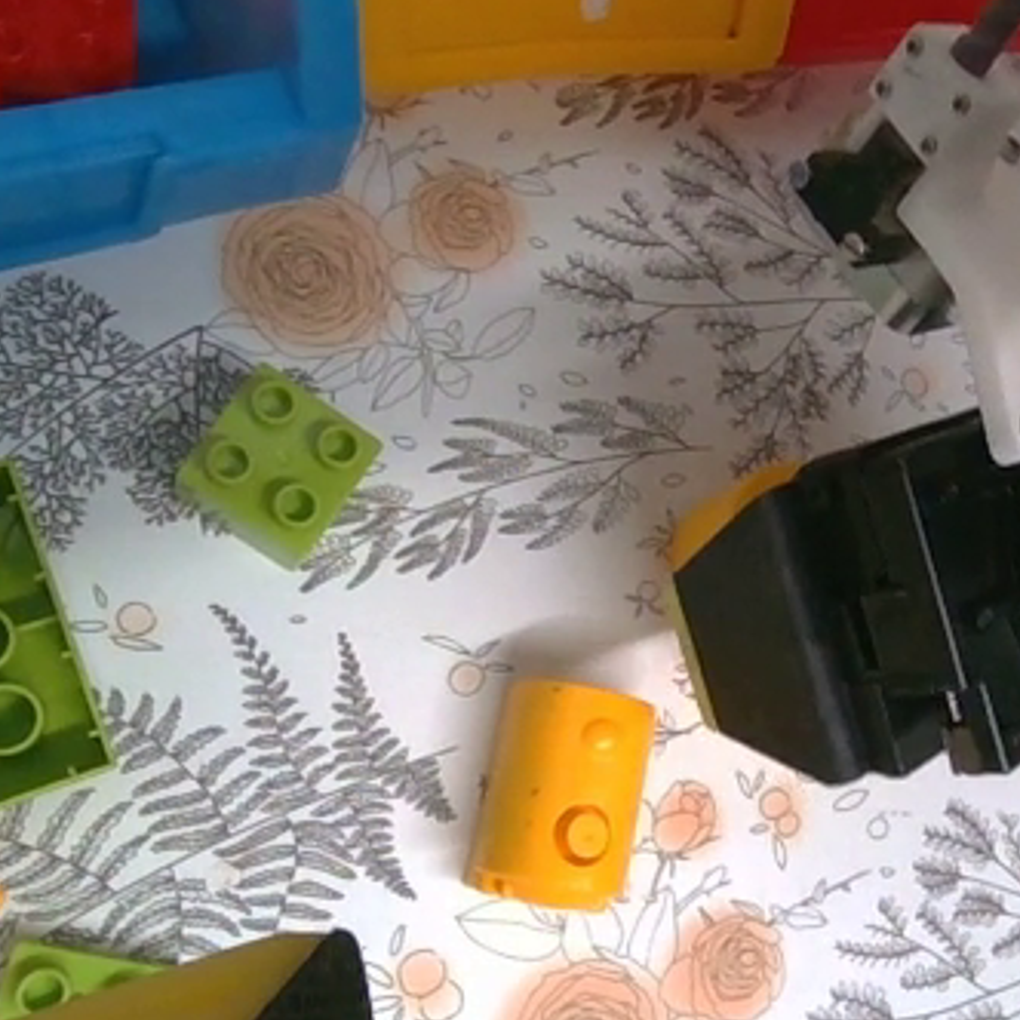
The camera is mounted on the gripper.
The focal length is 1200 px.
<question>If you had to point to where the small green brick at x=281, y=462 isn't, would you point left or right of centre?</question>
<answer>right</answer>
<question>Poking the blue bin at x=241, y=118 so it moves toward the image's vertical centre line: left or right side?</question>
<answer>left</answer>
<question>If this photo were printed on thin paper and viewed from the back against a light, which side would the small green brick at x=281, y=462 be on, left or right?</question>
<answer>right</answer>
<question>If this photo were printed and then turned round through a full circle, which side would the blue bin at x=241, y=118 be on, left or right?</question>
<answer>left</answer>
